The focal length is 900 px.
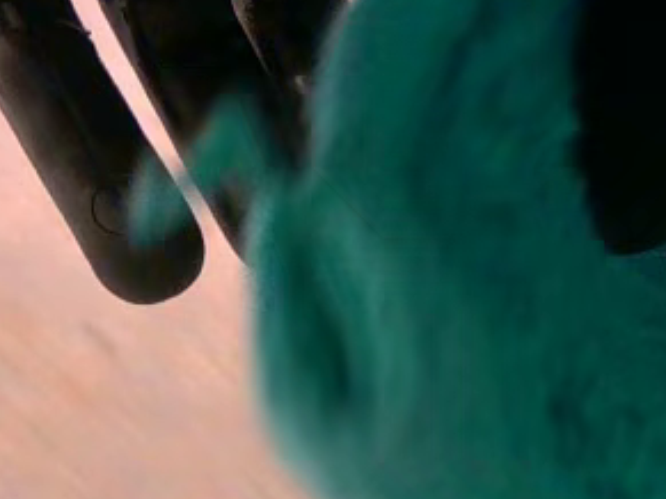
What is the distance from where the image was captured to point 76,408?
57.2 cm

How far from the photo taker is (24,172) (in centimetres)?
67.8

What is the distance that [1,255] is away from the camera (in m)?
0.645

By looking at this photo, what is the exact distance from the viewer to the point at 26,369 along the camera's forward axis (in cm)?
59.3

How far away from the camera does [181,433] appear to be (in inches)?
21.62

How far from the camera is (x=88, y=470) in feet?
1.802
